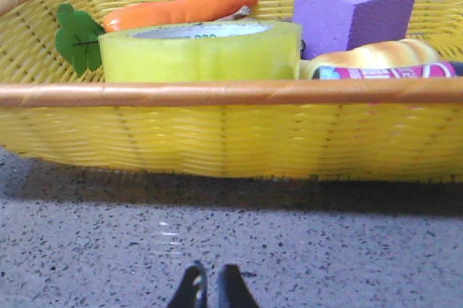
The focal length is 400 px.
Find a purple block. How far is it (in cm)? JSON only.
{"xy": [350, 20], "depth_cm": 26.6}
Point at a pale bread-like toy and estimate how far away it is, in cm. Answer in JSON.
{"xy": [373, 54], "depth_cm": 23.7}
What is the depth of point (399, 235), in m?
0.186
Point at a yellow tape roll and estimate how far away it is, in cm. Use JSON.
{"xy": [199, 49], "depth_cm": 18.3}
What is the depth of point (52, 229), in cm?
19.7
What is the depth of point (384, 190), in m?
0.211
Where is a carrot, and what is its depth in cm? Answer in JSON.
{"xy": [179, 12], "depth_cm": 33.7}
